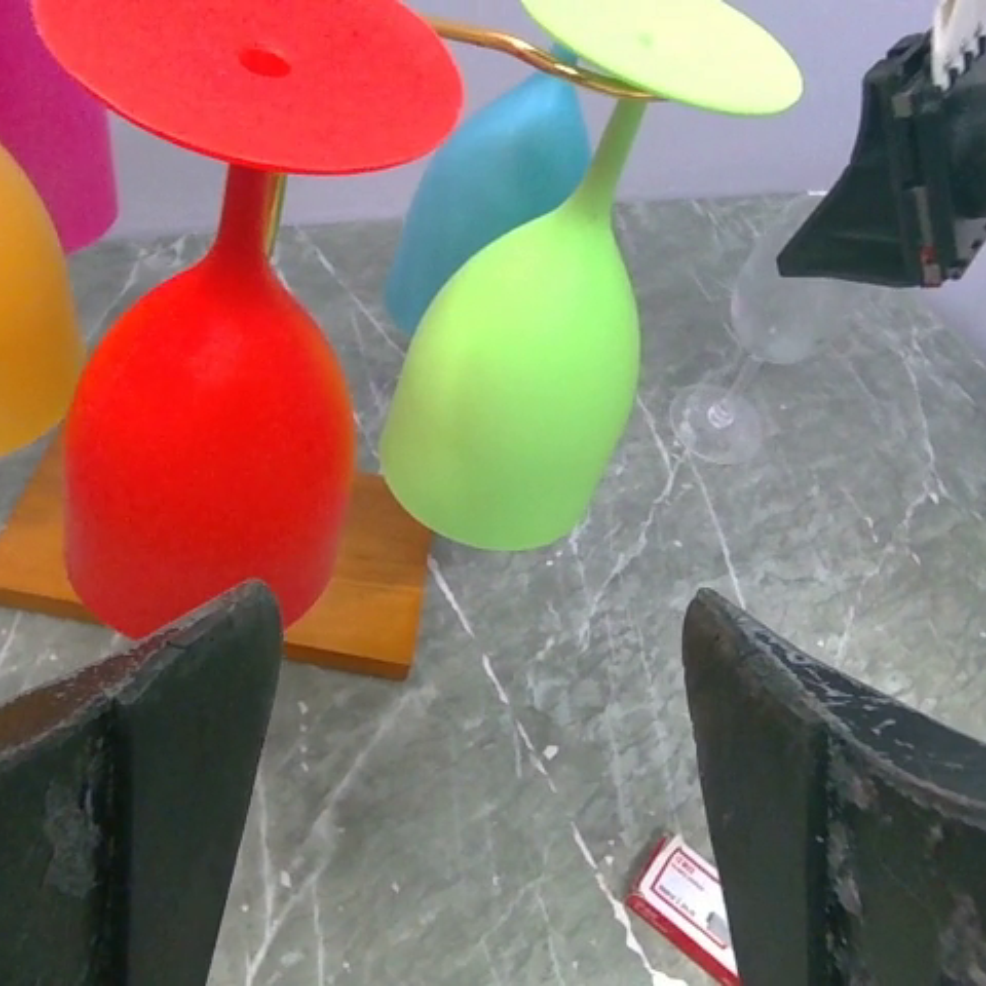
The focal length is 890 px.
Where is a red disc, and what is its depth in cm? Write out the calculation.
Position in the image: (302, 87)
Endpoints: (85, 87), (461, 87)
Size in pixels = 461 - 85 = 376 px
Physical size ≈ 6.6 cm
Distance from the camera = focal length × physical size / size in pixels = 890 × 6.6 / 376 = 15.6 cm
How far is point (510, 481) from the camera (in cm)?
28.8
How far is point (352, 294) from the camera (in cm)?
64.8
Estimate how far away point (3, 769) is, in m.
0.07
